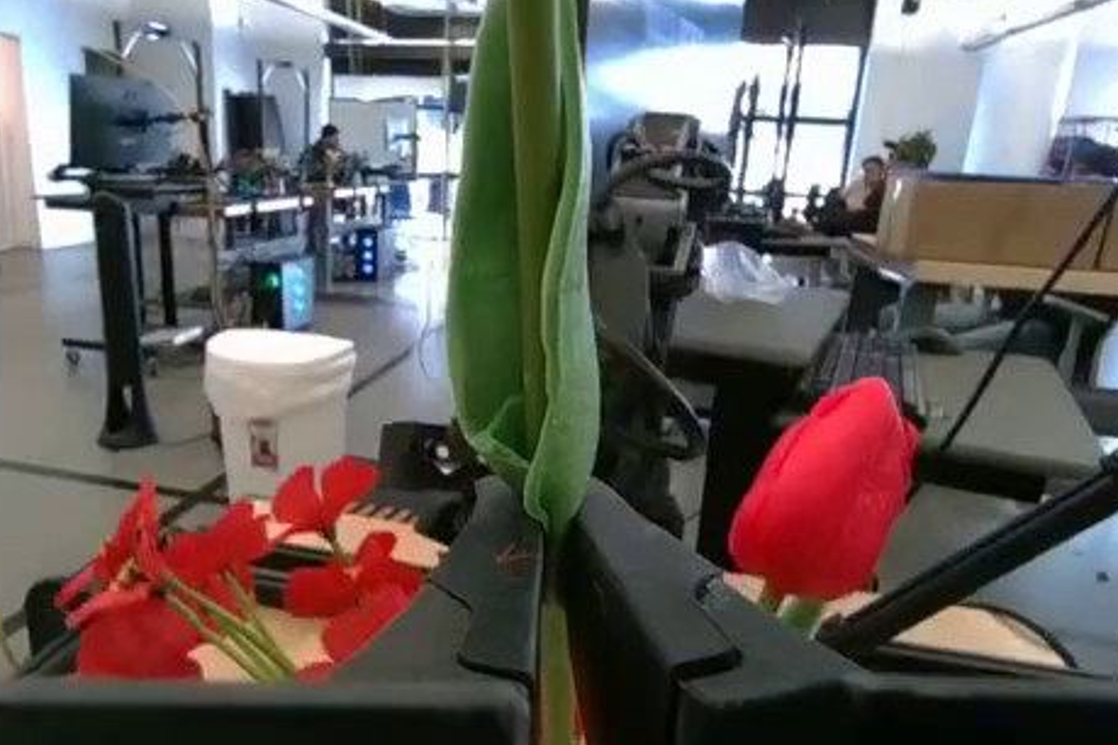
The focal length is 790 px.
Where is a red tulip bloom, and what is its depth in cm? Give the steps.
Pixel: (819, 510)
Opposite edges: (779, 592), (884, 383)
Span in pixels = sqrt((884 - 779)^2 + (592 - 383)^2) = 234 px
Real span: about 4.7 cm
Depth = focal length * real span / span in pixels = 790 * 4.7 / 234 = 15.9 cm
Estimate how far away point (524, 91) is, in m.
0.09
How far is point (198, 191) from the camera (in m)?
4.80
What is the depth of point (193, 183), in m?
4.80
